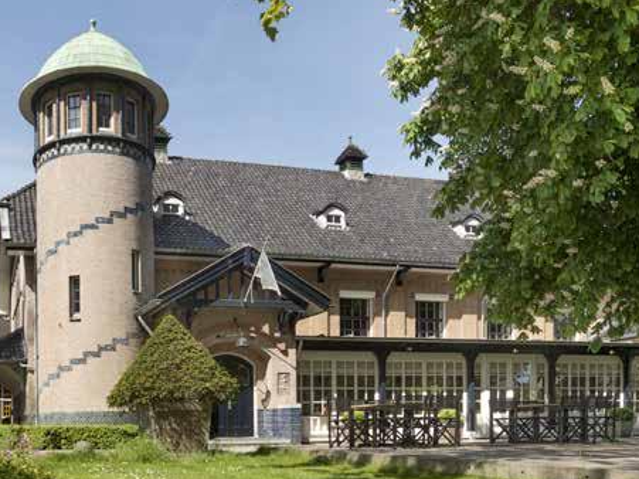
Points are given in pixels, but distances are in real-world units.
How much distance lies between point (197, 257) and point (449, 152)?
46.5ft

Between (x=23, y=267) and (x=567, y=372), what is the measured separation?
1965 centimetres

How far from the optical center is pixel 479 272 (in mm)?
12399

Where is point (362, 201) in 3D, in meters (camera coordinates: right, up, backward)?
(1.69, 1.47, -31.49)

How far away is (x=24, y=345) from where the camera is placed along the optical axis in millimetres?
25110

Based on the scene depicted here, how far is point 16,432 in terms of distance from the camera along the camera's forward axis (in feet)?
62.4

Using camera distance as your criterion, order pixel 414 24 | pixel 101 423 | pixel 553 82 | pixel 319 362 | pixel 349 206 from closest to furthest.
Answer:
pixel 553 82 → pixel 414 24 → pixel 101 423 → pixel 319 362 → pixel 349 206

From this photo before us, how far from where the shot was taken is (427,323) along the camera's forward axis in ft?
95.4

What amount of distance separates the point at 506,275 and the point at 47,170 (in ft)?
53.8

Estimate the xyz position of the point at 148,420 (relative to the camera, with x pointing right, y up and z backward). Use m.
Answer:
(-4.74, -5.00, -21.62)

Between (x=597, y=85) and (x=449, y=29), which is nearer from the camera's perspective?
(x=597, y=85)

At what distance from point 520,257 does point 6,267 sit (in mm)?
25461

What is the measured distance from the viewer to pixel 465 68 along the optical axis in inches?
392

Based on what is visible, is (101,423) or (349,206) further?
(349,206)

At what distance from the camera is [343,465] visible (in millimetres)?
14494

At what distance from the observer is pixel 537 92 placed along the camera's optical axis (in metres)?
8.44

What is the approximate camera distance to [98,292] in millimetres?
22822

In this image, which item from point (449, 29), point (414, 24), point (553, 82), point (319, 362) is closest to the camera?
point (553, 82)

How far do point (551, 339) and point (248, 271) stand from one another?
12424 millimetres

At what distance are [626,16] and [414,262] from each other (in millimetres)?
20581

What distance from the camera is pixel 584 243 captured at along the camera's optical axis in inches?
444

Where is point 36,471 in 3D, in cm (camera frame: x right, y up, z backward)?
(-356, -291, -981)

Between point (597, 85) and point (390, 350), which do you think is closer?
point (597, 85)
